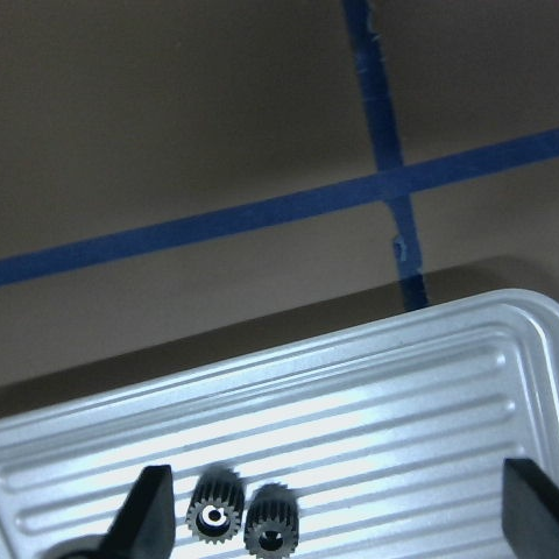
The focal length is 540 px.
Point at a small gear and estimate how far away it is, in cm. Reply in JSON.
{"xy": [216, 507], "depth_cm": 21.2}
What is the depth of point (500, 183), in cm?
19.7
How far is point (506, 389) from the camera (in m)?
0.209
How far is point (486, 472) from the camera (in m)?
0.216
